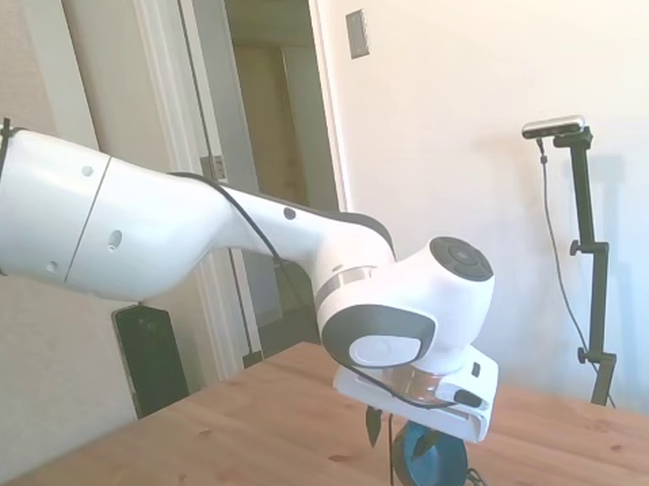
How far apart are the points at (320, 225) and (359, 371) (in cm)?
18.7
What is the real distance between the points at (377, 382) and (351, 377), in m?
0.032
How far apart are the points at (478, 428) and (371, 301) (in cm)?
24.4
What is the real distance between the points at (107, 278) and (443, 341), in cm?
30.8
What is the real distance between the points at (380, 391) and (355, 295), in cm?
19.6
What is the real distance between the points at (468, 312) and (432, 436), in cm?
23.6
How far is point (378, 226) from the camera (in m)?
0.595
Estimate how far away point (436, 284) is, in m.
0.497
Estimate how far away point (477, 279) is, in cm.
50.0
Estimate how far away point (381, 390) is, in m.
0.646
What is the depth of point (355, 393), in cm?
66.3
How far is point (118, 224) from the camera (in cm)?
38.0
